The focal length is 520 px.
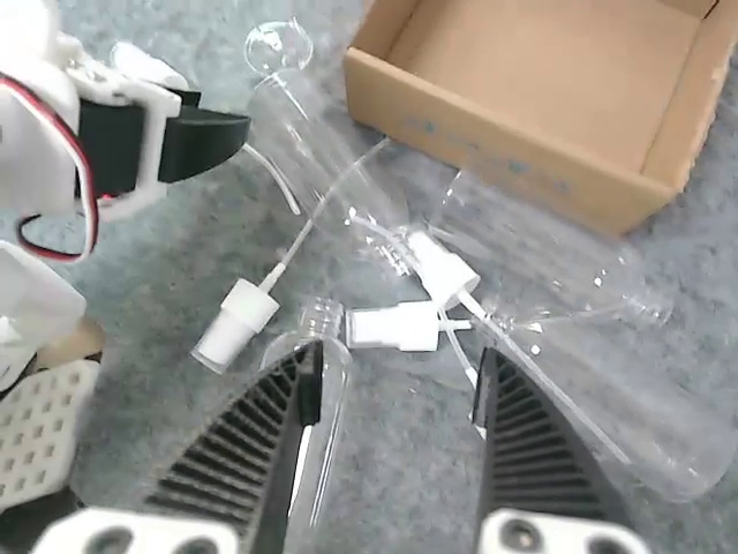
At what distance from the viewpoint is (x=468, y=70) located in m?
0.299

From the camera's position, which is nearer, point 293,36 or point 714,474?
point 714,474

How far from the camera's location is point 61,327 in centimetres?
23.3

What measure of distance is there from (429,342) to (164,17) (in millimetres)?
248

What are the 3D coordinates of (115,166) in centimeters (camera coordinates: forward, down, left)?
(17.9, -3.8, 9.1)

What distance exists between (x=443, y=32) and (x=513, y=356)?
0.193m

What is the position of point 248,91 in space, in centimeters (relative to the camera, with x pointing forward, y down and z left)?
(29.6, -10.5, 7.4)

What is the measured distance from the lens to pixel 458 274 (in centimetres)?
25.1

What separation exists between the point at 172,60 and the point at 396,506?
10.72 inches

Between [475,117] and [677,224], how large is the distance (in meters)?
0.117

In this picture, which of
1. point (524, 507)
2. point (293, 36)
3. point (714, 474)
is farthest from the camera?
point (293, 36)

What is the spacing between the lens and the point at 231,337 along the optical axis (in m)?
0.240

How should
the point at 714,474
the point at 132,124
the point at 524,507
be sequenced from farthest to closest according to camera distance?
the point at 714,474 > the point at 132,124 > the point at 524,507

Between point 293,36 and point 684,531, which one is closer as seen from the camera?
point 684,531

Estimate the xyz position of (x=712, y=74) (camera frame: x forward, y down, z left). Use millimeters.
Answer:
(245, -96, -157)

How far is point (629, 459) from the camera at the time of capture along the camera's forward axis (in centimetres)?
23.3

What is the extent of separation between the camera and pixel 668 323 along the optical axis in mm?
247

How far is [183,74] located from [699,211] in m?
0.289

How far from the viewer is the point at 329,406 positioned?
244mm

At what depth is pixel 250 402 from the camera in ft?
0.353

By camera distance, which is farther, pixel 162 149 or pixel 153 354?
pixel 153 354

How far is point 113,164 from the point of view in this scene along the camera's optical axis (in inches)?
7.01

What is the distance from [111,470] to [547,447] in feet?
0.719
